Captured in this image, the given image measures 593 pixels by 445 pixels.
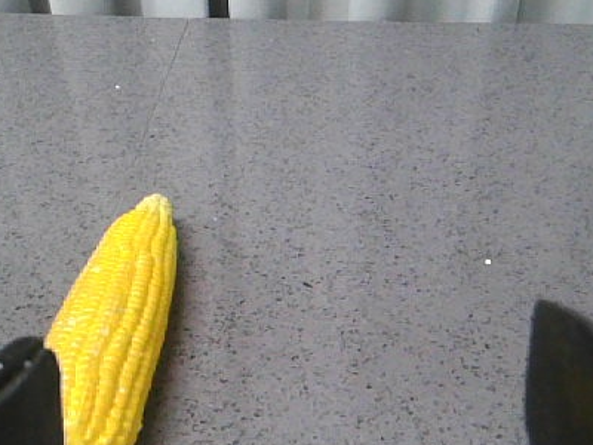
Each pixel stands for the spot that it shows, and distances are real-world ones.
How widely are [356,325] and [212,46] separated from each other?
1.144ft

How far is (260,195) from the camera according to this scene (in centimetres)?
47.6

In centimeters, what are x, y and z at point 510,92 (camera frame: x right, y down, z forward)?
(17.1, -10.4, 58.4)

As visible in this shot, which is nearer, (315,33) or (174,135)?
(174,135)

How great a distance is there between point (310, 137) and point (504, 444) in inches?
10.51

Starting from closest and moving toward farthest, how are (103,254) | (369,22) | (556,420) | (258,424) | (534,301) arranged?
1. (556,420)
2. (258,424)
3. (103,254)
4. (534,301)
5. (369,22)

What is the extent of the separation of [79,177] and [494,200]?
0.901 ft

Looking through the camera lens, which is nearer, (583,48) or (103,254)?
(103,254)

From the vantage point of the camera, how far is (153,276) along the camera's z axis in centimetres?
36.0

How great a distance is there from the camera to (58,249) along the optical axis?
432 mm

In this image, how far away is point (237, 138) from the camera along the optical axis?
529 millimetres

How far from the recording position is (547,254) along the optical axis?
43.5cm

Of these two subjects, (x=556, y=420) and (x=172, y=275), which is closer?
(x=556, y=420)

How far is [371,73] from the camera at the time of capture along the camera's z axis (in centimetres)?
60.7

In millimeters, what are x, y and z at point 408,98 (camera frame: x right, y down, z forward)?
(89, -98, 575)

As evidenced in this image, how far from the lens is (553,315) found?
0.383ft

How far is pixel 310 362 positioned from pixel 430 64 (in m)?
0.34

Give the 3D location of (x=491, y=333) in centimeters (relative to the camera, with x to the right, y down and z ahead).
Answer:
(10.1, 5.7, 38.6)

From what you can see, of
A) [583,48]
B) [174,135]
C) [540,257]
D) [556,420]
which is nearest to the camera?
[556,420]

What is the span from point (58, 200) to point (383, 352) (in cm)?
23.2

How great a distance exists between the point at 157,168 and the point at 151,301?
0.17 m

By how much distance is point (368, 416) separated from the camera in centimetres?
34.5

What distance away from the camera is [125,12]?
2.382 ft
